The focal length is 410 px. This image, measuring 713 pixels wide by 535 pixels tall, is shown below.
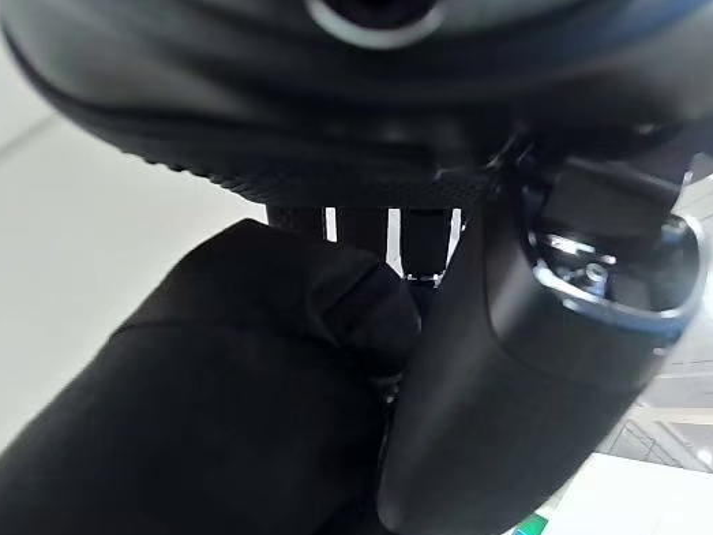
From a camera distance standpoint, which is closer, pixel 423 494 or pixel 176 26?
pixel 176 26

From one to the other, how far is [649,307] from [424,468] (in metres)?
0.045

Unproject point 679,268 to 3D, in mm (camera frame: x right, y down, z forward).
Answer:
(49, 0, 58)

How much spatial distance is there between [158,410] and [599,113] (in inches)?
3.38

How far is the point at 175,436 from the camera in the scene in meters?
0.076

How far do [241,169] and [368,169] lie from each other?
0.020 meters

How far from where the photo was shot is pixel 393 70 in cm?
5.2

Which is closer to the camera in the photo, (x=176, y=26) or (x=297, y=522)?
(x=176, y=26)

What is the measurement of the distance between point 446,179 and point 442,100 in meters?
0.021

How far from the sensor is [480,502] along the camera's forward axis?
0.073m

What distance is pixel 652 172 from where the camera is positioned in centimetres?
5.3

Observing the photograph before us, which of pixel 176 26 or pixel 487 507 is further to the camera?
pixel 487 507

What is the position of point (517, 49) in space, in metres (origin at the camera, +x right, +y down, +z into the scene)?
(0.019, -0.026, 0.049)

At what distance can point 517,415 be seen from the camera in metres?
0.062

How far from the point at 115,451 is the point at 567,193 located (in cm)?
8.3

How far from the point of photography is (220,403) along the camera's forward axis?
80 mm

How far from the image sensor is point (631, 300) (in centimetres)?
5.7

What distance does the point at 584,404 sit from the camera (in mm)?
60

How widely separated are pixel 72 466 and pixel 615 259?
92 mm

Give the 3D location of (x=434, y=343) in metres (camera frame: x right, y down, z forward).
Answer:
(0.013, 0.013, 0.068)

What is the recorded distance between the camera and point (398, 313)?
89 millimetres
